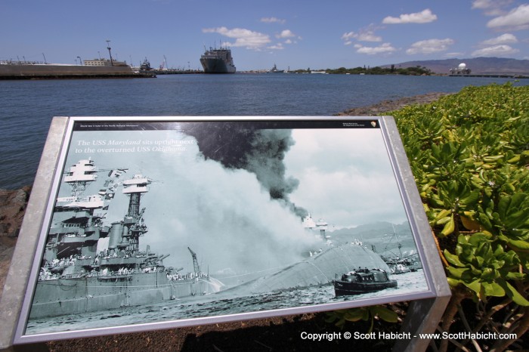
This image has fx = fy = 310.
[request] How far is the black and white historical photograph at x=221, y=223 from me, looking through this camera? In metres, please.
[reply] Around 0.725 metres.
